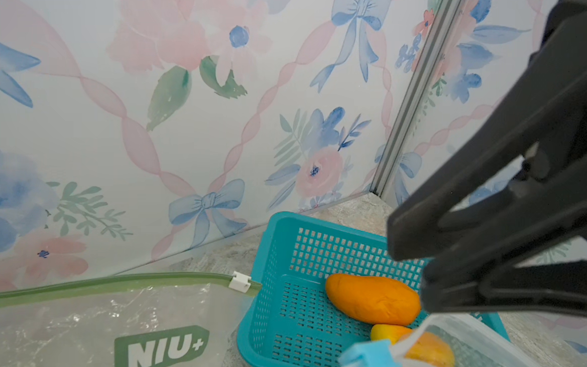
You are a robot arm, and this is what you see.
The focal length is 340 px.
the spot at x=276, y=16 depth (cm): 50
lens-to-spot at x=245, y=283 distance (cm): 25
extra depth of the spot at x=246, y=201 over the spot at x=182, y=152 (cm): 14
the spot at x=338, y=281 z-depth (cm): 55
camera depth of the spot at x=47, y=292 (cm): 18
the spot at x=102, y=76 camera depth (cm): 40
